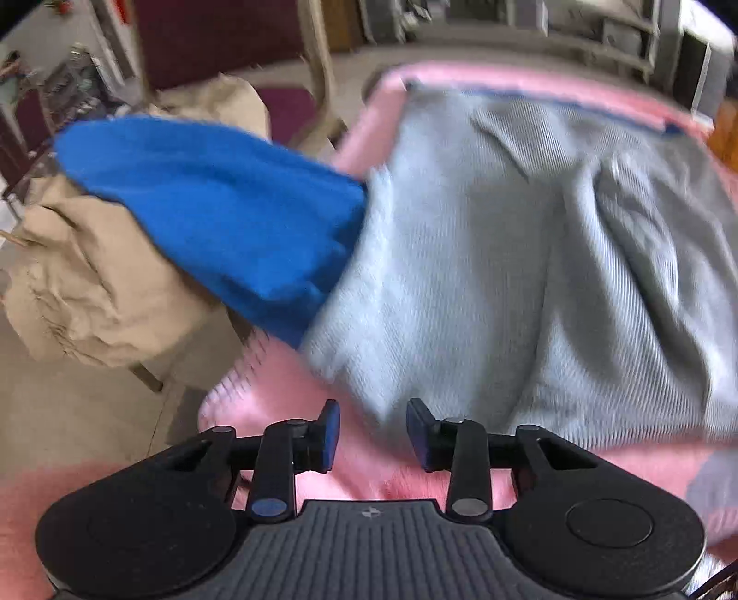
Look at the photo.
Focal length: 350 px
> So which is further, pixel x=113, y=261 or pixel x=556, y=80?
pixel x=556, y=80
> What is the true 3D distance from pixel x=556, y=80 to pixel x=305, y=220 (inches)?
19.4 in
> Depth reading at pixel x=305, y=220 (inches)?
8.5 in
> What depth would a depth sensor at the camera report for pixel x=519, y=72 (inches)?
15.6 in
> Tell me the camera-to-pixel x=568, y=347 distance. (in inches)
6.9 in
